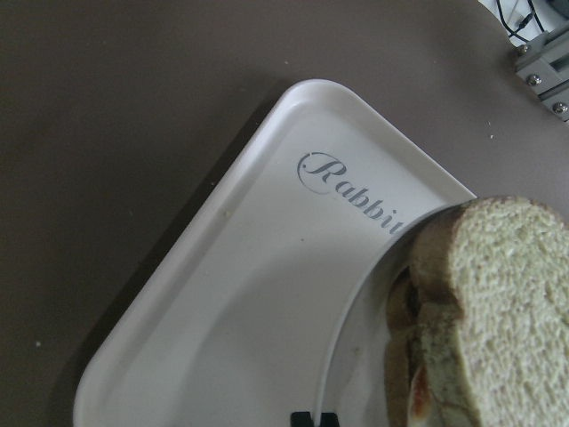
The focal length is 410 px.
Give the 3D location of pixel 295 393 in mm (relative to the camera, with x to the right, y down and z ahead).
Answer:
(5, 82, 191)

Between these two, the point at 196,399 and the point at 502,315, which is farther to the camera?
the point at 196,399

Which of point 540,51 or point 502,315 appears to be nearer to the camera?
point 502,315

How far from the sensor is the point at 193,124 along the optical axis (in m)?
0.20

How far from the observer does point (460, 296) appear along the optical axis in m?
0.14

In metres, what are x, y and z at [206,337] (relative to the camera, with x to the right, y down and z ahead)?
(-0.034, 0.053, 0.181)

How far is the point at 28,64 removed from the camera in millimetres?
181

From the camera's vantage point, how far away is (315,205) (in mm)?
219

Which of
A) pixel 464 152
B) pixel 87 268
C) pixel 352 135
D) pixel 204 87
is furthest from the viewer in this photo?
pixel 464 152

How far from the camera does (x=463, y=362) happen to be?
12.8cm

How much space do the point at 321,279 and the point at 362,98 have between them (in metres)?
0.12

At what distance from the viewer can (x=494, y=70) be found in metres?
0.31

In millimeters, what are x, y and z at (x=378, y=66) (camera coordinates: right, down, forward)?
(60, -95, 264)

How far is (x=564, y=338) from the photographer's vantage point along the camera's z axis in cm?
15.1

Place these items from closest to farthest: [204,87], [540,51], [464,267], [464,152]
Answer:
[464,267]
[204,87]
[464,152]
[540,51]

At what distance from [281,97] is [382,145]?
0.221ft

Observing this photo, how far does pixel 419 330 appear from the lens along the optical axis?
143mm

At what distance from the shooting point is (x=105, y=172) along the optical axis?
0.600 feet

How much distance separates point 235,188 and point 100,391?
0.336 feet

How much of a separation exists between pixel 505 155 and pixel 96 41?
0.27m

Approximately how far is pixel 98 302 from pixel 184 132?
87 millimetres

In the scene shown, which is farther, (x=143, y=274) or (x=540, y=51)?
(x=540, y=51)

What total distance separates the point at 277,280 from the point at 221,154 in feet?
0.23
